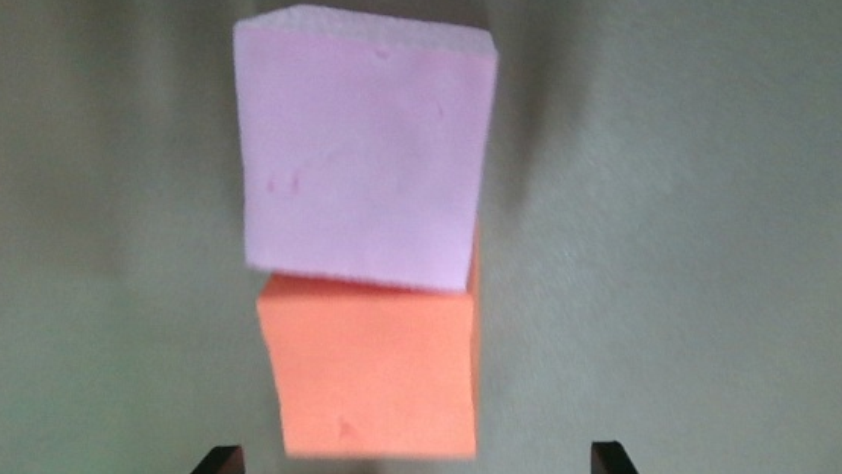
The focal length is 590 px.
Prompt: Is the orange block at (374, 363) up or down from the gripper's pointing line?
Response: up

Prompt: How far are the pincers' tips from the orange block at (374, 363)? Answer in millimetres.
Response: 28

